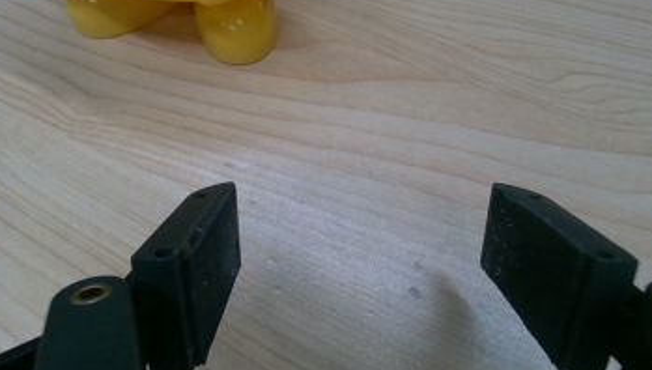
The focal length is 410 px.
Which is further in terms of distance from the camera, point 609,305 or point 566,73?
point 566,73

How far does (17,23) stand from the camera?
0.175 meters

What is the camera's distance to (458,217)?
4.97 inches

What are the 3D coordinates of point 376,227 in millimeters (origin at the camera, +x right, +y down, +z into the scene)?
(15, 13, 124)

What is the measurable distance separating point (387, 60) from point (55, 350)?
14.5 centimetres

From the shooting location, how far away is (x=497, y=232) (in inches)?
3.71

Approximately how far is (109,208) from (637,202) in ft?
0.555

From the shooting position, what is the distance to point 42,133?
0.469 feet

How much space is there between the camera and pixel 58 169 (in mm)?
135

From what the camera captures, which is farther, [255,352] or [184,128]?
[184,128]

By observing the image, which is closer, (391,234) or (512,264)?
(512,264)

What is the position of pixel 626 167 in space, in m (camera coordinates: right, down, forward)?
(0.103, -0.006, 0.137)

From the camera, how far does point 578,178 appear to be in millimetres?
134

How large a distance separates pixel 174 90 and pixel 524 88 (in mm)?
133

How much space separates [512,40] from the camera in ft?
0.562

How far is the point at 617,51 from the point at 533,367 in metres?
0.139

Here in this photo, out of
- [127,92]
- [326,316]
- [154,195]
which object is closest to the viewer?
[326,316]

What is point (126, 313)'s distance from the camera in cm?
6.0

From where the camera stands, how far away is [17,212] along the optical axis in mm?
126

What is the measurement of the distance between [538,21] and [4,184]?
0.215 m

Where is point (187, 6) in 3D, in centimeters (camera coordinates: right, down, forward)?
(-6.1, -7.9, 18.1)

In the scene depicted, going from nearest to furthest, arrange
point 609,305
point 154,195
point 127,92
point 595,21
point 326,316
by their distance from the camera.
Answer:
point 609,305, point 326,316, point 154,195, point 127,92, point 595,21

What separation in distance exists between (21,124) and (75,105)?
0.019m
